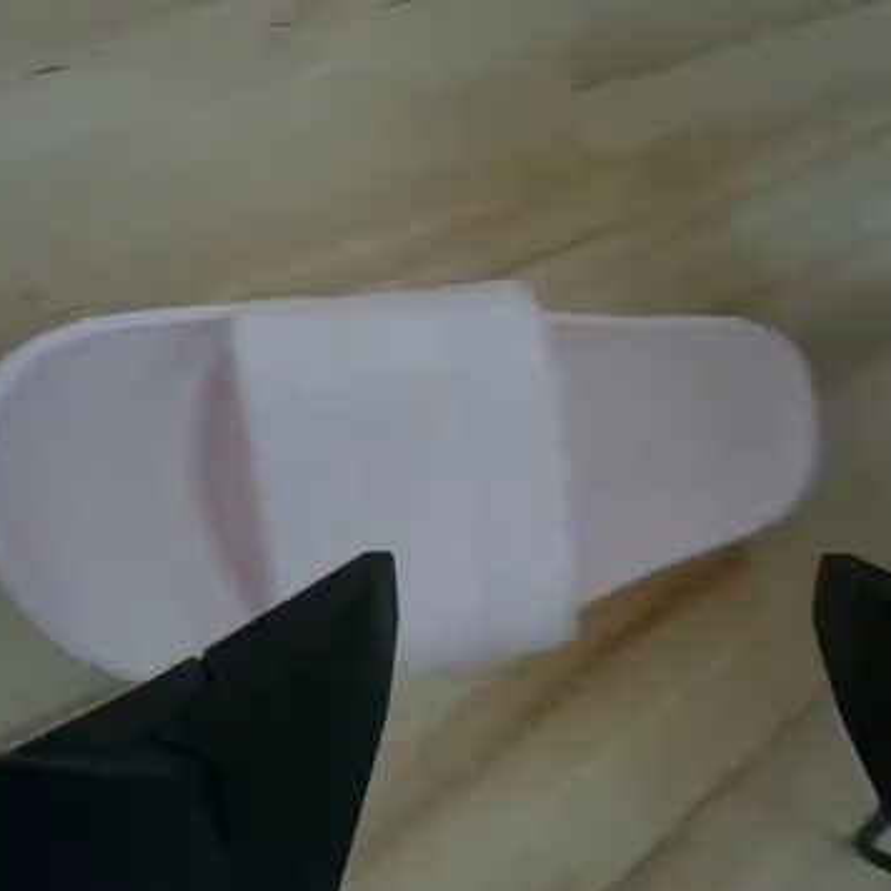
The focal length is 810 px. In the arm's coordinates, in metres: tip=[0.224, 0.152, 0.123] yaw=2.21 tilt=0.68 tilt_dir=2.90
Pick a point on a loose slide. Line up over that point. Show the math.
Loose slide: at (396, 491)
Spot straight below the gripper: (314, 553)
Error right in the image ≈ 0.002 m
Error up in the image ≈ 0.017 m
Image right, in the arm's axes = (cos(yaw), sin(yaw)) = (cos(2.21), sin(2.21)) = (-0.597, 0.803)
Image up, in the arm's axes = (-sin(yaw), cos(yaw)) = (-0.803, -0.597)
Move = error right * image right + error up * image up = 0.002 * (-0.597, 0.803) + 0.017 * (-0.803, -0.597) = (-0.015, -0.009) m
New position = tip + move = (0.224, 0.152) + (-0.015, -0.009) = (0.209, 0.143) m
Length of the move = sqrt((-0.015)^2 + (-0.009)^2) = 0.017 m
Lined up before the move (within 0.02 m)? 0.017 < 0.02, so yes
